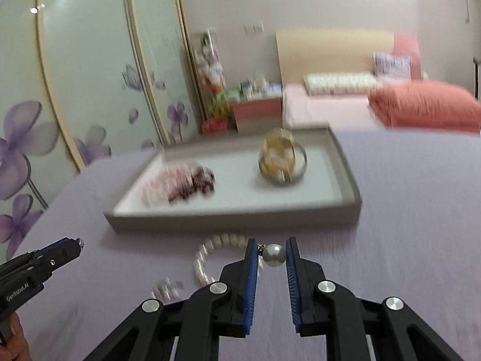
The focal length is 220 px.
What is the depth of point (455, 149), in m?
0.322
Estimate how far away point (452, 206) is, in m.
0.217
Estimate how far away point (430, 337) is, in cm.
4.2
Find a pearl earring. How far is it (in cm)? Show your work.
Location: (274, 255)
Opposite edges: (273, 243), (273, 267)
Span in pixels = 267 - 243 = 24 px
Real span ~ 1.4 cm
Distance = focal length * real span / span in pixels = 220 * 1.4 / 24 = 12.8 cm
